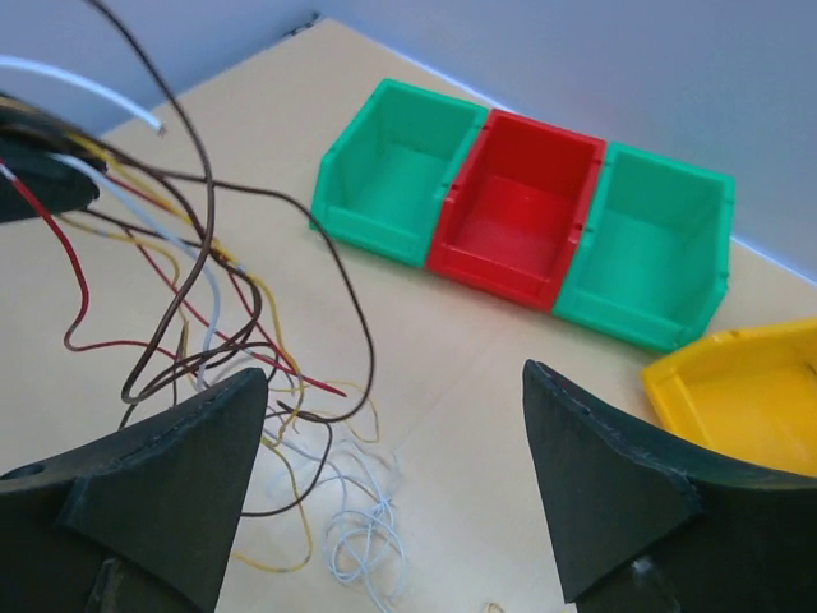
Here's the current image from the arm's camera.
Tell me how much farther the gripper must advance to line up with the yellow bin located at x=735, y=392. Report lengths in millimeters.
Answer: About 140 millimeters along the axis.
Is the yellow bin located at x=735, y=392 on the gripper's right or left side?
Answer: Looks like right.
